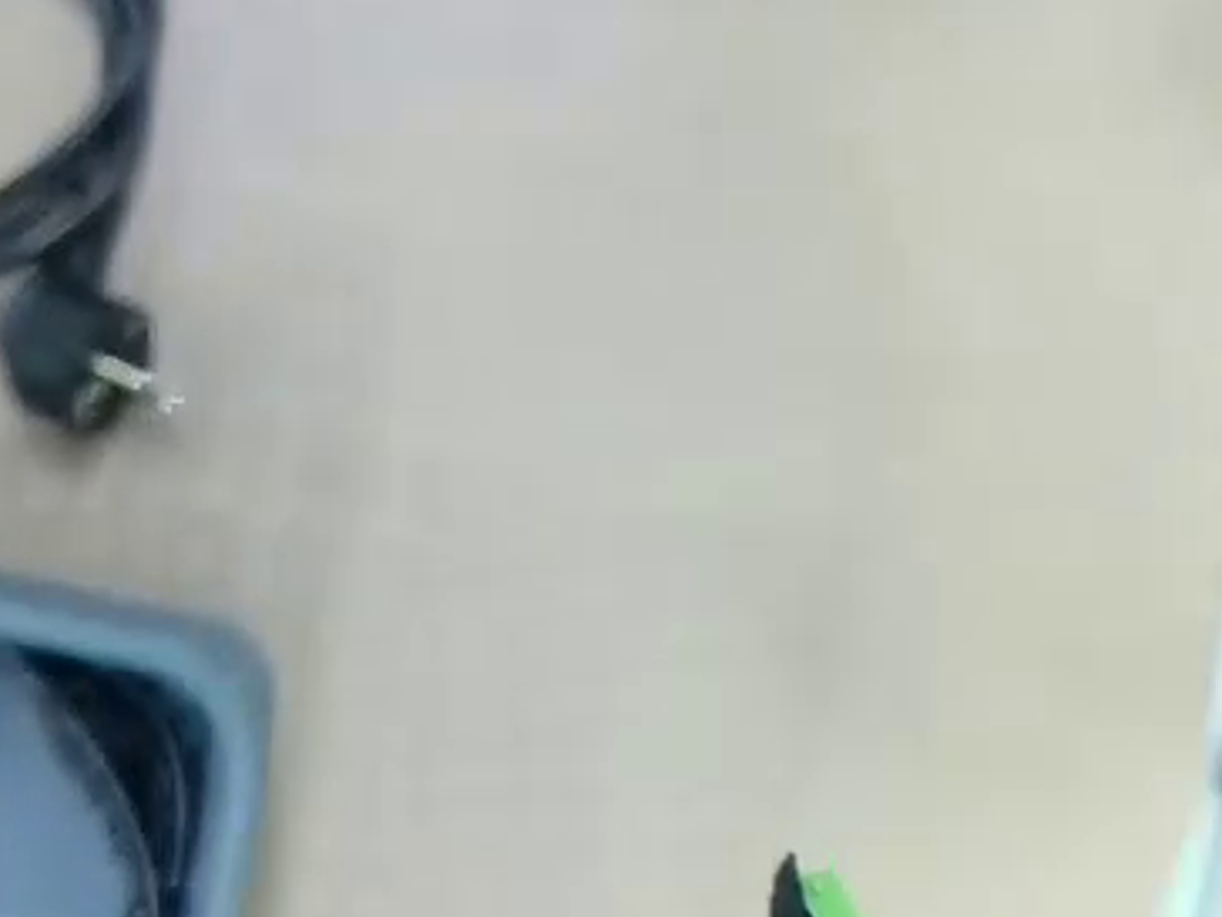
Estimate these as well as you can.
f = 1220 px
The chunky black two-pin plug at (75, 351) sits 296 mm from the camera.
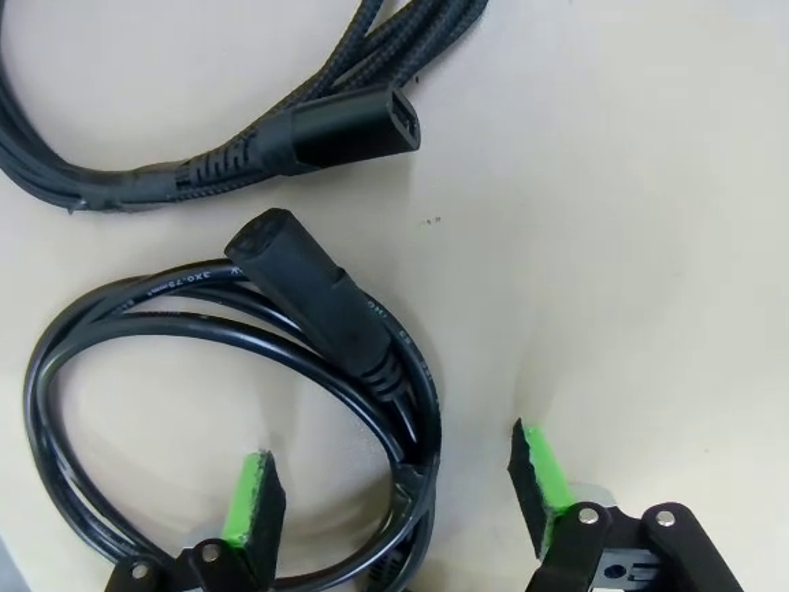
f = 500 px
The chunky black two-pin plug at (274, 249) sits 101 mm from the camera.
